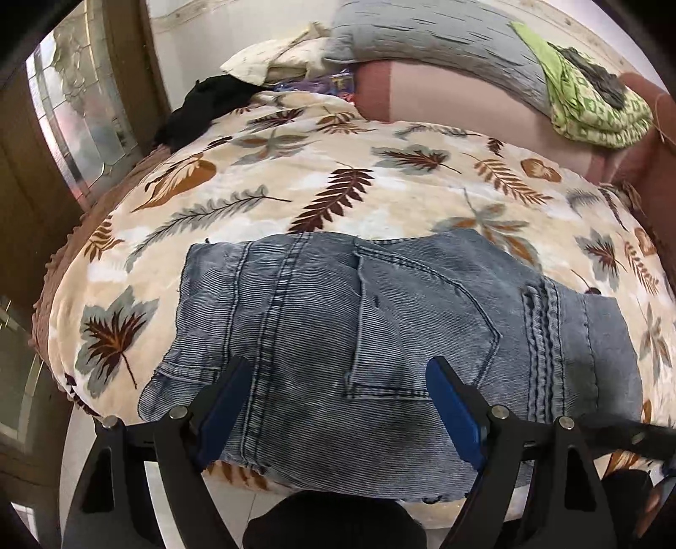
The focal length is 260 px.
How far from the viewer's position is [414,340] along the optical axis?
6.21 inches

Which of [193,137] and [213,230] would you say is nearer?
[213,230]

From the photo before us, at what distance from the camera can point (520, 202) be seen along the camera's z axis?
324 millimetres

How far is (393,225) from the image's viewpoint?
0.943 feet

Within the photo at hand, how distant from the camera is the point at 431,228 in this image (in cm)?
28.5

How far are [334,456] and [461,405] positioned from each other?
0.082m

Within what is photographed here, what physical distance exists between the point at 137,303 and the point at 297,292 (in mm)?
206

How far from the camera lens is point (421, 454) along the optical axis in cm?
12.8

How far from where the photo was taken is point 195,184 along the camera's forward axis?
33.9cm

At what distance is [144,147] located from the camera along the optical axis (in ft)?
2.425

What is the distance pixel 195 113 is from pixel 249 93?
0.168 m

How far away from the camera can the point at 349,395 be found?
0.134m

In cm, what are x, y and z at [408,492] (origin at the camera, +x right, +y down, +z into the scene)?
(4.2, 11.9, 11.4)

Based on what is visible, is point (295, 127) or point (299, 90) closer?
point (295, 127)

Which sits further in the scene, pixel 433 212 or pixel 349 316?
pixel 433 212

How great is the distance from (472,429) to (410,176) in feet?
1.172

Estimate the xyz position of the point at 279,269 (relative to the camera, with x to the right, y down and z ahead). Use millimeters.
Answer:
(-39, -14, 171)

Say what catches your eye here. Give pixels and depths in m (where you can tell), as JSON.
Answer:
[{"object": "green patterned cloth", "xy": [592, 105]}, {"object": "glass panel", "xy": [90, 104]}, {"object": "grey pillow", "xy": [444, 38]}, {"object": "leaf-print blanket", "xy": [295, 178], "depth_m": 0.343}, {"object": "black garment", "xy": [203, 105], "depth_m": 0.481}]
